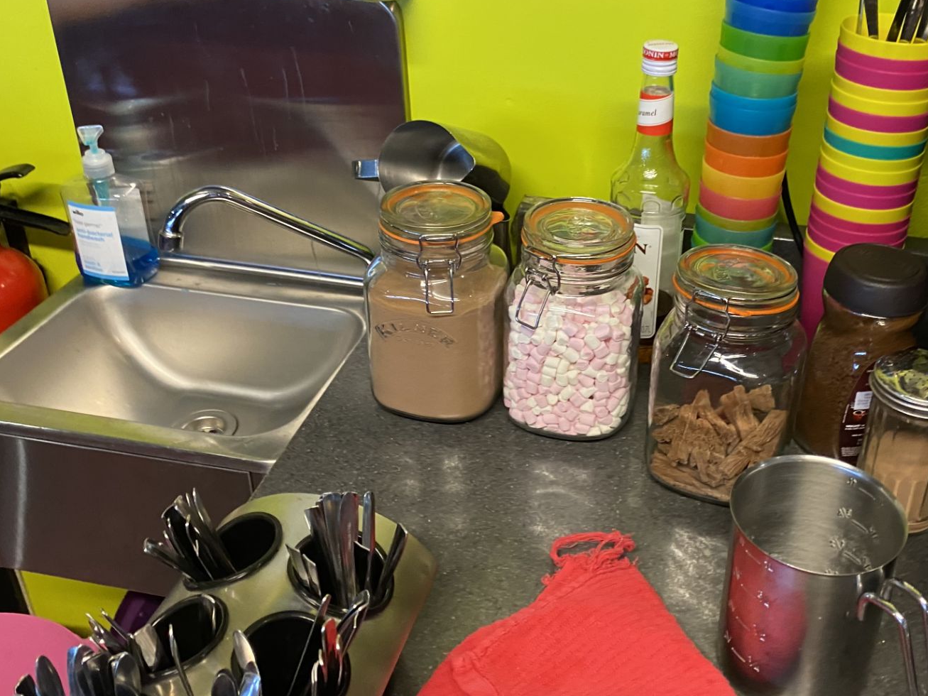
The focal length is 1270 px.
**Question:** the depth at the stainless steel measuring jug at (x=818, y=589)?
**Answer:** Around 27.1 in.

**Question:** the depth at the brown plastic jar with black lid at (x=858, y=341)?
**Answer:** Around 33.9 in.

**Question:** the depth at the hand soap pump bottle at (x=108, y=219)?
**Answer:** Around 45.4 in.

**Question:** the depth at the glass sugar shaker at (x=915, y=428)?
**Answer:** Around 32.5 in.

